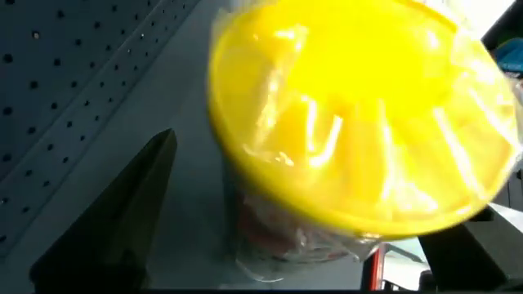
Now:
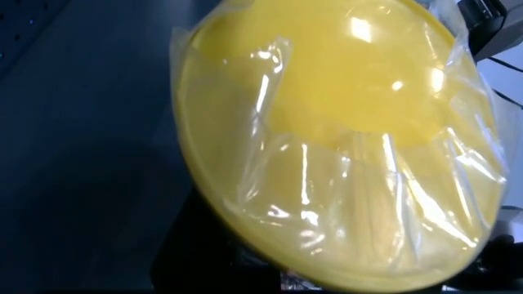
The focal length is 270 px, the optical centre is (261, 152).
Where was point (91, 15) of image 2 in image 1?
[172, 80]
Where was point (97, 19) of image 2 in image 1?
[177, 84]
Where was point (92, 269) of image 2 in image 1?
out of view
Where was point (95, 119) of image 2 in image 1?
[174, 190]
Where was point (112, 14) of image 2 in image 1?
[190, 78]
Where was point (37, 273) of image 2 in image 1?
out of view
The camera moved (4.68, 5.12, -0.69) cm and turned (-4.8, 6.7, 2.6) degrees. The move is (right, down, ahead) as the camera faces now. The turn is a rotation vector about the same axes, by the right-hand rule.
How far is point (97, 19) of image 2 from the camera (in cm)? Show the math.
Same point in image 1: (177, 84)
Lens distortion: small
Without the rotation = (177, 84) rotated by (4.8, -6.7, -2.6) degrees = (134, 61)
Shift in y = 61 - 19 = 42 px
Pixels from centre = 61 - 152 = -91 px
Depth = (focal length * move down - pixels from centre * move ahead) / shift = (270 * 5.12 - (-91) * (-0.69)) / 42 = (1382.4 - 62.79) / 42 = 1319.61 / 42 = 31.4 cm
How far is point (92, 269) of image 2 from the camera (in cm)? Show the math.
Same point in image 1: out of view, so can't triangulate
Depth by eye ~ 20.8 cm
